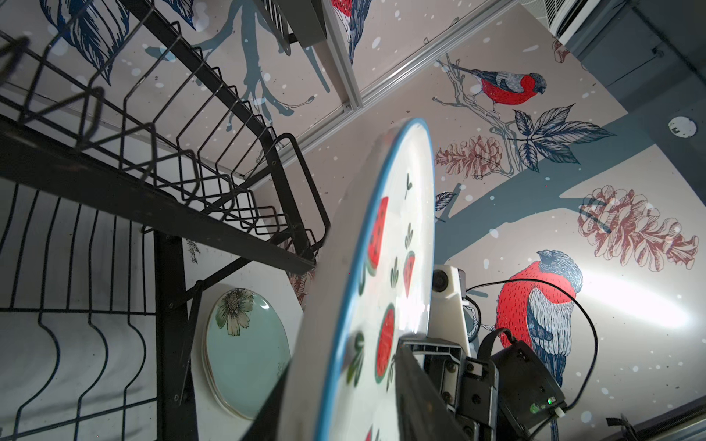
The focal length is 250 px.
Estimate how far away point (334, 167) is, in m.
0.773
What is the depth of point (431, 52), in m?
0.719
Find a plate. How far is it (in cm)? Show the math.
Location: (246, 346)
Edges: (214, 395), (269, 303)
Size in pixels = sqrt((269 - 214)^2 + (395 - 303)^2) = 107 px
Real size: about 18.4 cm
Distance from the camera = focal length * real size / size in pixels = 250 * 18.4 / 107 = 43.0 cm
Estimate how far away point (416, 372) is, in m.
0.077
